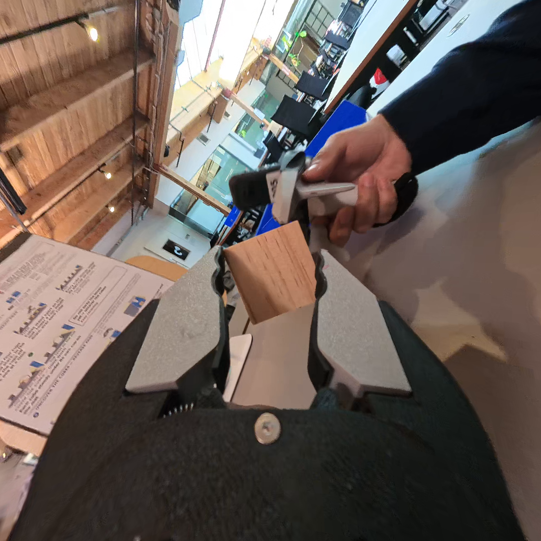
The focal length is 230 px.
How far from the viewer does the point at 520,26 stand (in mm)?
180

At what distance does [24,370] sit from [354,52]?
2.63 metres

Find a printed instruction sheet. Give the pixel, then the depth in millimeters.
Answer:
(58, 316), 406 millimeters

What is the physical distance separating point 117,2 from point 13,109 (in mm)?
1986

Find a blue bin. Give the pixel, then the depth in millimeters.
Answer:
(336, 122), 507 millimeters

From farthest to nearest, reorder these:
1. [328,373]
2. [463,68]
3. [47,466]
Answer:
[463,68] > [328,373] > [47,466]

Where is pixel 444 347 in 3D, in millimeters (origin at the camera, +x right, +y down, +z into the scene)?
(135, 59, 176)

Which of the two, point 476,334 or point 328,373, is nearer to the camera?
point 328,373

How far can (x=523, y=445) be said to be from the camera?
121mm

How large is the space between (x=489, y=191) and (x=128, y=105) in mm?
5972

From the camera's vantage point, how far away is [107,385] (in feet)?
0.20

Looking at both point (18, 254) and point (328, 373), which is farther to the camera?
point (18, 254)

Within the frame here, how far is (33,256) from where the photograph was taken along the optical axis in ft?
1.54

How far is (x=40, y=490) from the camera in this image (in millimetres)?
44

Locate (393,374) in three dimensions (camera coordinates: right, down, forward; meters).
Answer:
(0.035, 0.030, 0.065)

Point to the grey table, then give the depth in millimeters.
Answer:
(468, 292), 182 millimeters

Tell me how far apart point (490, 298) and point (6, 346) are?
0.64 metres

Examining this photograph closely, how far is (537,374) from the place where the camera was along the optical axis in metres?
0.13

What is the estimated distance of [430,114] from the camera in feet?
0.70

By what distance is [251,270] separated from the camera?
13.9 cm
